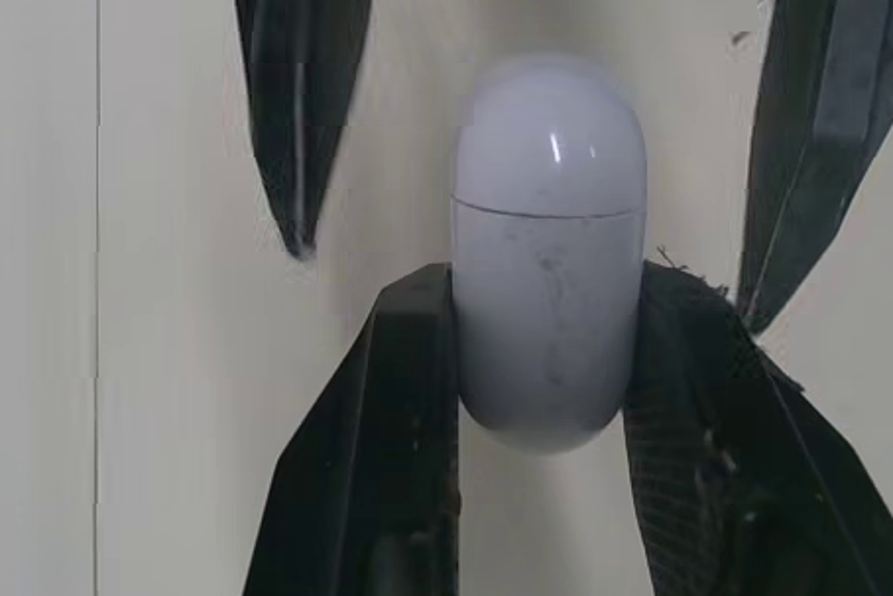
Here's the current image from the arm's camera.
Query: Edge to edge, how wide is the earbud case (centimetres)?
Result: 2.0 cm.
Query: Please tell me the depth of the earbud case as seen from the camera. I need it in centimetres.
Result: 7.6 cm.
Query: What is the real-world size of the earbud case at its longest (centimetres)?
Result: 4.3 cm.
